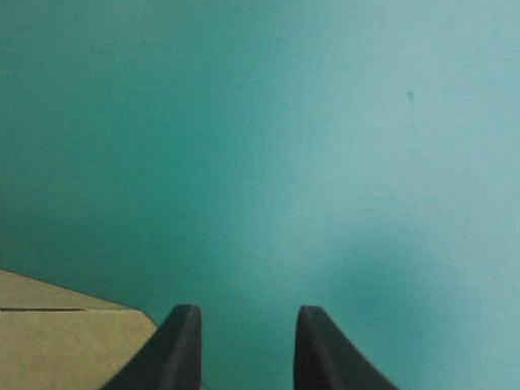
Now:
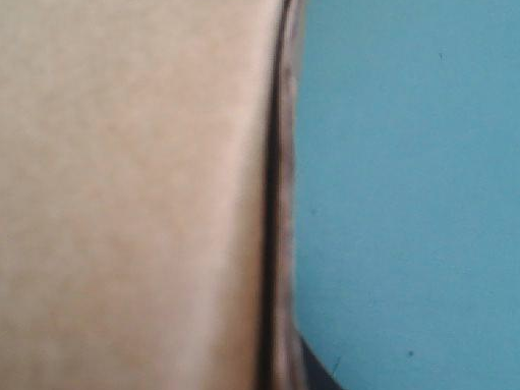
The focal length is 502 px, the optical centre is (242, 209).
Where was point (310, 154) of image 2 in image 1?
[264, 209]
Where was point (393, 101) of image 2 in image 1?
[353, 151]
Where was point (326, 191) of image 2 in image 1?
[278, 250]
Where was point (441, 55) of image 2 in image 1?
[410, 95]
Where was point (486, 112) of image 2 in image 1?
[455, 166]
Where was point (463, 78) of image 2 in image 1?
[433, 125]
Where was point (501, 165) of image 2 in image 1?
[464, 229]
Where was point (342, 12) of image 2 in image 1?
[304, 41]
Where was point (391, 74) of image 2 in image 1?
[353, 119]
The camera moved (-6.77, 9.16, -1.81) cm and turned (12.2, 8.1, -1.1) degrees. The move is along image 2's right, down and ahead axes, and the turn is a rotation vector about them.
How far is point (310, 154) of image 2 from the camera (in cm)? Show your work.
In image 1: (264, 209)
Lens distortion: small
With the camera's turn undone = (264, 209) rotated by (-12.2, -8.1, 1.1) degrees = (191, 318)
Parallax in y = 318 - 154 = 164 px
Pixels from centre = 318 - 209 = 109 px
Depth = (focal length · move down - pixels from centre · move ahead) / parallax = (502 · 9.16 - 109 · (-1.81)) / 164 = (4598.32 - (-197.29)) / 164 = 4795.61 / 164 = 29.2 cm
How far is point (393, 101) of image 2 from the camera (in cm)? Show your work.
In image 1: (353, 151)
Lens distortion: small
With the camera's turn undone = (353, 151) rotated by (-12.2, -8.1, 1.1) degrees = (280, 260)
Parallax in y = 260 - 101 = 159 px
Pixels from centre = 260 - 209 = 51 px
Depth = (focal length · move down - pixels from centre · move ahead) / parallax = (502 · 9.16 - 51 · (-1.81)) / 159 = (4598.32 - (-92.31)) / 159 = 4690.63 / 159 = 29.5 cm
